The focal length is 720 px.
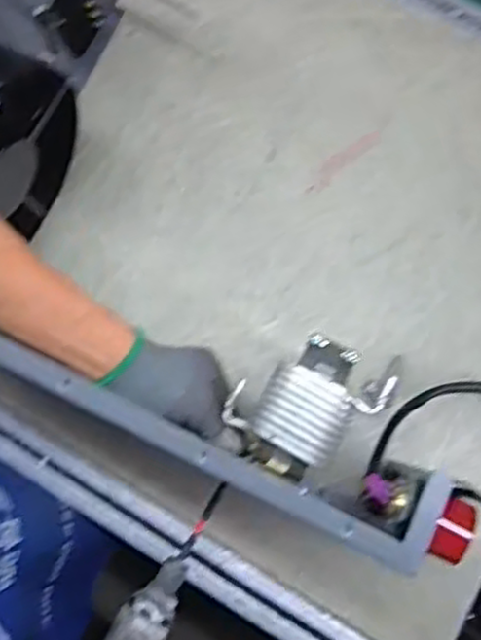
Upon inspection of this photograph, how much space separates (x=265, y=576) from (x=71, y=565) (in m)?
0.190

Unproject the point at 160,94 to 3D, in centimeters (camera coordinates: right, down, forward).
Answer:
(-8.9, -24.9, 77.8)

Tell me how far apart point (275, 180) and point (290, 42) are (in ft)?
0.542

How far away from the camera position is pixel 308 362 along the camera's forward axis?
22.35 inches

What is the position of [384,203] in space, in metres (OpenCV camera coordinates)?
(0.153, -0.124, 0.751)

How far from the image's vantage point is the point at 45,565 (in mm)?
714

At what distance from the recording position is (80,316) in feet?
1.788

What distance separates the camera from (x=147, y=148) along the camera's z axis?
30.32 inches

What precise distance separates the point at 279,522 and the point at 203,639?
792mm

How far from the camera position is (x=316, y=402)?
1.827ft

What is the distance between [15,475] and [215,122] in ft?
1.346

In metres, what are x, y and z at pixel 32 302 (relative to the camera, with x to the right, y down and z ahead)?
(-0.145, -0.013, 0.517)

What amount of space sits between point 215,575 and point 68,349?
286 millimetres

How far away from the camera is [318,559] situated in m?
0.700

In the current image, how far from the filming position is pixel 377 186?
75.3cm

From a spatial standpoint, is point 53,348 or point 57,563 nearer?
point 53,348

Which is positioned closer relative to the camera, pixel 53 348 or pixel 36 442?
pixel 53 348

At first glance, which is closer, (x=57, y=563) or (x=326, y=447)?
(x=326, y=447)

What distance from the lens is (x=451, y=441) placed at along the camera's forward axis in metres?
0.716

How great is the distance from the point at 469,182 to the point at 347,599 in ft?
1.425

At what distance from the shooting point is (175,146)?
0.772 m
